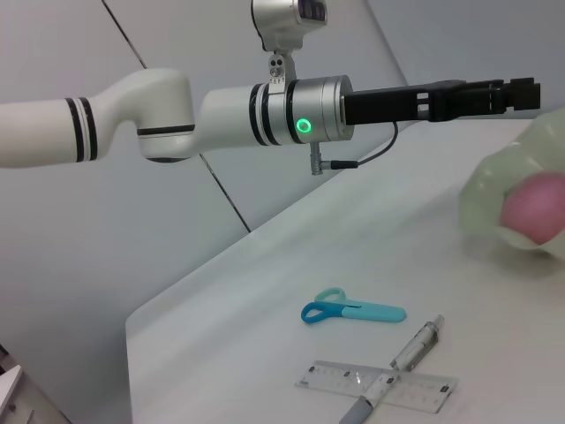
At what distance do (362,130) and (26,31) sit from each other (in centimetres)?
53.9

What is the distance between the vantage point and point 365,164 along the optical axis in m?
0.886

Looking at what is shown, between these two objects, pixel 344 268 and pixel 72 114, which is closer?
pixel 72 114

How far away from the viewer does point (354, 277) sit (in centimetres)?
57.1

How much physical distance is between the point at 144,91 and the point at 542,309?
1.217 ft

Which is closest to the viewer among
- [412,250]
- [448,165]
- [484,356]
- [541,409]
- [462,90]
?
[541,409]

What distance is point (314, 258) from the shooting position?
0.667 m

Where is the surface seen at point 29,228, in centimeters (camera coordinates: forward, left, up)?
(78.3, 37.5, -2.2)

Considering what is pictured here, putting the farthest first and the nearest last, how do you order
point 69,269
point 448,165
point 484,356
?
point 69,269 > point 448,165 > point 484,356

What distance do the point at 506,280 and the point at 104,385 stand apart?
66.4 centimetres

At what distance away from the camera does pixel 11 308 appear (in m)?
0.788

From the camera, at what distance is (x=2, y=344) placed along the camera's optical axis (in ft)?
2.591

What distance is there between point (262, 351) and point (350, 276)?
12.3 cm

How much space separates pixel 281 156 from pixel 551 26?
0.446m

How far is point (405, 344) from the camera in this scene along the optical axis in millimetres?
431

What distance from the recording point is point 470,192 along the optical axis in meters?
0.487

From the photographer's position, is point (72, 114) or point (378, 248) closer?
point (72, 114)

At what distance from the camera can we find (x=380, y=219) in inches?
26.29

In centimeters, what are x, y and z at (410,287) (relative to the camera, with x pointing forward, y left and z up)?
(49.9, -11.3, -6.9)

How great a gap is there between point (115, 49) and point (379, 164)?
436 millimetres

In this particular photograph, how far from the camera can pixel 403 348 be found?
0.414m

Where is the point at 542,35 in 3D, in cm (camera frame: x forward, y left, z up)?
(61.3, -28.8, 20.2)

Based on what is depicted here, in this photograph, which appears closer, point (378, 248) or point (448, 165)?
point (378, 248)
